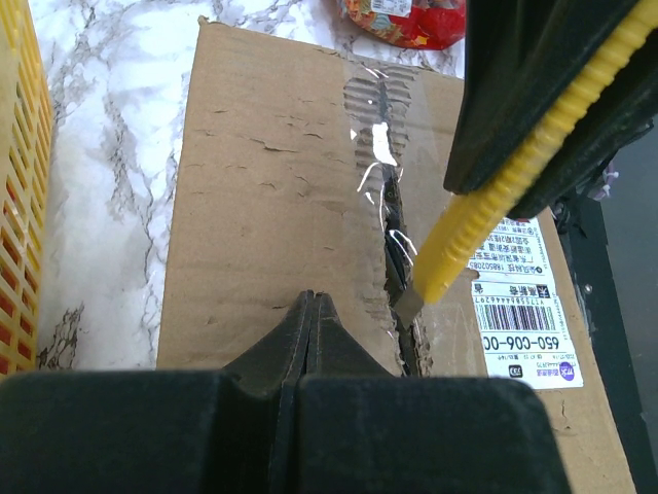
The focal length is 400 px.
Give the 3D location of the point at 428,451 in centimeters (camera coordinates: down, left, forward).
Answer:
(1.5, -0.7, 2.9)

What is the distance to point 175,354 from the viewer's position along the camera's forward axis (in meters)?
0.13

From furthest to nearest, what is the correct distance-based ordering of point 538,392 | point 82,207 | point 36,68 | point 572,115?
point 82,207
point 36,68
point 538,392
point 572,115

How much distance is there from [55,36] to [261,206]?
366 millimetres

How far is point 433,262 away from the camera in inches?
5.17

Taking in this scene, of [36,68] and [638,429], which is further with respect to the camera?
[638,429]

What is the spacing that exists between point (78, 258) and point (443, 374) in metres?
0.28

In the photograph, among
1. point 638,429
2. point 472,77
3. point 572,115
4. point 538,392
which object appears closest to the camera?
point 572,115

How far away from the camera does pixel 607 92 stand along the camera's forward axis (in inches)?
3.51

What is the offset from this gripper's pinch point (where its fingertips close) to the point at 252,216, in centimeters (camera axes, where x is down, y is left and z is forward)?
(-3.3, 2.5, 0.9)

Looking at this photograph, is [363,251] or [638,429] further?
[638,429]

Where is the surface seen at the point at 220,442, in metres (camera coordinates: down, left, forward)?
(0.019, 0.011, 0.039)

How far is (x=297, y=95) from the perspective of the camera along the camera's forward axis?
189 mm

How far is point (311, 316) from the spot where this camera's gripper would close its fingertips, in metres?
0.03

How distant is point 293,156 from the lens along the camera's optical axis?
0.17 metres

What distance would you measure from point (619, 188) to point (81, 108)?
65.9cm

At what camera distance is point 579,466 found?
15.8 centimetres

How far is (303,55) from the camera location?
0.657ft

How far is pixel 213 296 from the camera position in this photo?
0.14 meters

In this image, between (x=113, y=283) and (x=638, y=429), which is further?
(x=638, y=429)

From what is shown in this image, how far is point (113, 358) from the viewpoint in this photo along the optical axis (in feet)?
0.94

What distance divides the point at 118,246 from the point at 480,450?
341mm

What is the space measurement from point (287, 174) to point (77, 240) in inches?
8.98

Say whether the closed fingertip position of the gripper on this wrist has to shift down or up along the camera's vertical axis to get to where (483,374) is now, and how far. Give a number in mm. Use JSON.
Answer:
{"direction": "down", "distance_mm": 30}

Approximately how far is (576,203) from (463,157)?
0.49 metres

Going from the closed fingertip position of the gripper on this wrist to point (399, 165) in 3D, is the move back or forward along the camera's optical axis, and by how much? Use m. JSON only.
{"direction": "forward", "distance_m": 0.043}

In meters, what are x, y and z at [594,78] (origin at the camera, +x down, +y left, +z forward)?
(-0.037, -0.056, 0.084)
